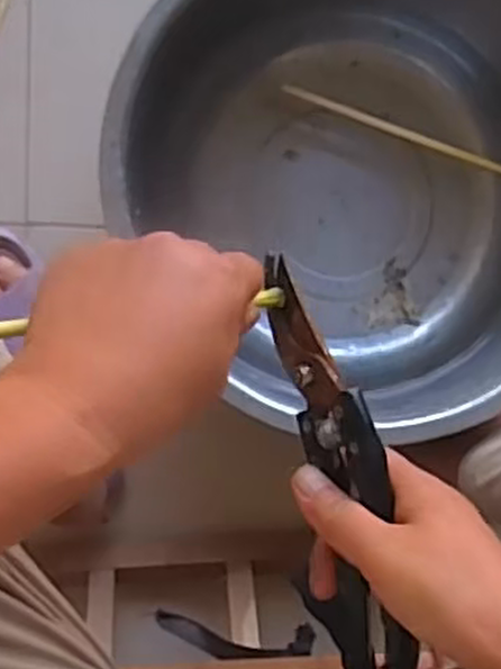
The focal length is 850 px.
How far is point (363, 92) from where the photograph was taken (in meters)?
0.746

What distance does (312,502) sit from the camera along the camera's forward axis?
0.361 m

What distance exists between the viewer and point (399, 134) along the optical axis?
29.13 inches

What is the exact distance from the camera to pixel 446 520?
0.341 metres

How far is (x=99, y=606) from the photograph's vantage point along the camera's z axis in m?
0.675

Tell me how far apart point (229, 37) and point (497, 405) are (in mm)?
347

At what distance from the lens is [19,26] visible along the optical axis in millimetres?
734

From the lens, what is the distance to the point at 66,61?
0.743 metres

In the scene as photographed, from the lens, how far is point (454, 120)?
0.739 metres

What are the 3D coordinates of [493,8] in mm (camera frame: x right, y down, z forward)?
(202, -270, 709)

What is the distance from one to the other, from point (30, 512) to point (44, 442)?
0.022 meters

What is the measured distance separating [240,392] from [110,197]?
0.535 feet

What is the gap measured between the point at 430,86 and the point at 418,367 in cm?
24.3

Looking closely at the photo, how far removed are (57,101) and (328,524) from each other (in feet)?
1.710

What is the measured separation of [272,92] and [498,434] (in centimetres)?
33.3

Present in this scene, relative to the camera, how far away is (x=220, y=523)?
29.56 inches

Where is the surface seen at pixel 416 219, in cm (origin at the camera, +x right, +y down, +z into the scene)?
(14.7, -10.0, 74.9)

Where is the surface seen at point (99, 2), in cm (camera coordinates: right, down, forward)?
(-13.0, -28.5, 74.6)
